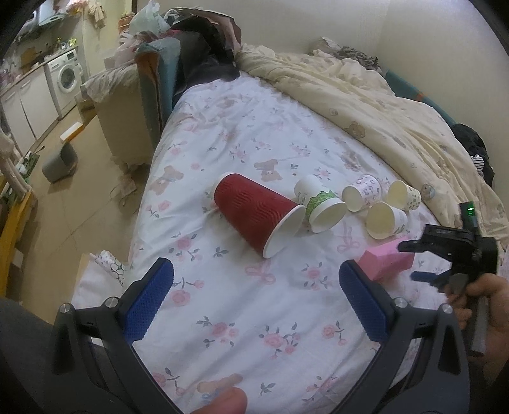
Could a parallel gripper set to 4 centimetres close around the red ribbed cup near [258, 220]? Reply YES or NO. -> NO
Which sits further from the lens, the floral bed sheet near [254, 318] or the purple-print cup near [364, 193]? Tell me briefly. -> The purple-print cup is more distant.
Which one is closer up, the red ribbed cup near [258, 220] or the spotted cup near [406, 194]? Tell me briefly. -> The red ribbed cup is the nearer one.
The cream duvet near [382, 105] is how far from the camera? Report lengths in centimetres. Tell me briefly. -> 68.3 centimetres, roughly.
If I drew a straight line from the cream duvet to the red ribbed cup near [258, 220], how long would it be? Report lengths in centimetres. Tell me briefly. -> About 87.4 centimetres, straight-line.
